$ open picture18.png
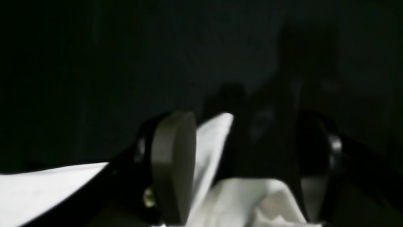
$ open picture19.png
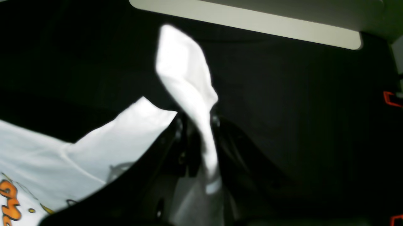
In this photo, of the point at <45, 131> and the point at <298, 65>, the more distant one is the point at <298, 65>.
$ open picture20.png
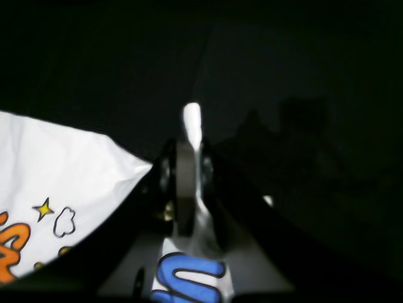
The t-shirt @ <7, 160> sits 11.3 inches from the camera.
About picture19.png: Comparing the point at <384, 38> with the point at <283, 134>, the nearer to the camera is the point at <283, 134>.
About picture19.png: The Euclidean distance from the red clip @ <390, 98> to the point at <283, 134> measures 10.6 inches.
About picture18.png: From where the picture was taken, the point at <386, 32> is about 7.4 inches away.
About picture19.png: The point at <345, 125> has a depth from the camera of 13.6 inches.
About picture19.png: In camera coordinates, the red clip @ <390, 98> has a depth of 14.6 inches.
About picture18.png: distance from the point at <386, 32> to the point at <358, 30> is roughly 0.9 inches
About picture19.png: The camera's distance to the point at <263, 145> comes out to 12.7 inches.
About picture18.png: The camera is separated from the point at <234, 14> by 8.0 inches.
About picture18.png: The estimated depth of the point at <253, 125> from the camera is 7.5 inches.
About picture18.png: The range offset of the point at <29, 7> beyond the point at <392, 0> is 1.3 inches.
